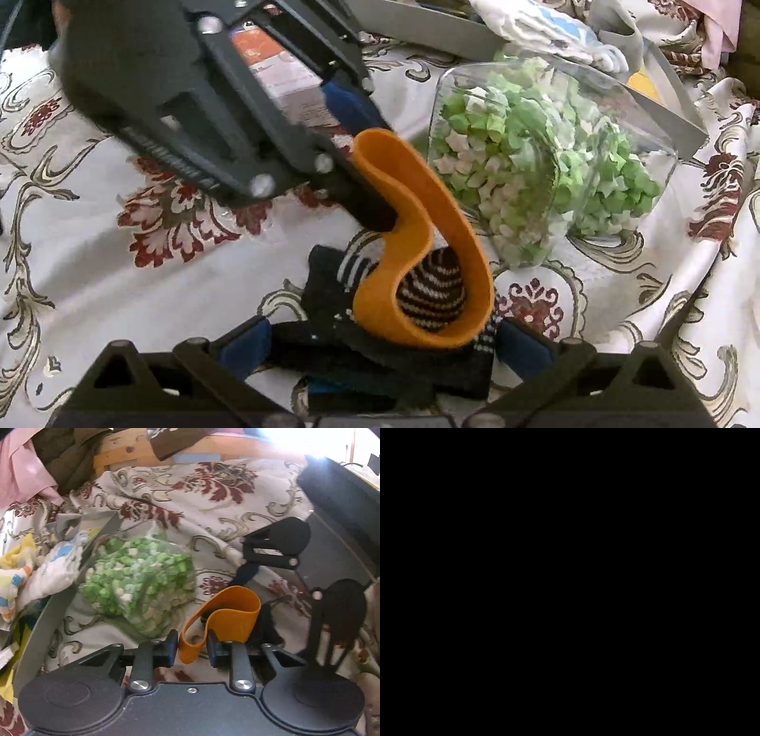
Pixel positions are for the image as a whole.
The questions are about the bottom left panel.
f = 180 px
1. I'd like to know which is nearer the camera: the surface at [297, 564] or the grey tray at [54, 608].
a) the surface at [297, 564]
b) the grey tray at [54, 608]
a)
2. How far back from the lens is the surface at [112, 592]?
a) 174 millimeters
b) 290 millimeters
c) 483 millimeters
a)
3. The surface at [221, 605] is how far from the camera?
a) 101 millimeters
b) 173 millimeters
b)
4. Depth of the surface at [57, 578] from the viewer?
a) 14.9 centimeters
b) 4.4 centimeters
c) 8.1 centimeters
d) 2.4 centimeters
a)
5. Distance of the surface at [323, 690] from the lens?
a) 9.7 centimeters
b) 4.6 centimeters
b)
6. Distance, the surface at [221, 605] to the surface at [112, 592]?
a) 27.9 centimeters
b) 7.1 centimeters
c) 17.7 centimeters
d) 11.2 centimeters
d)
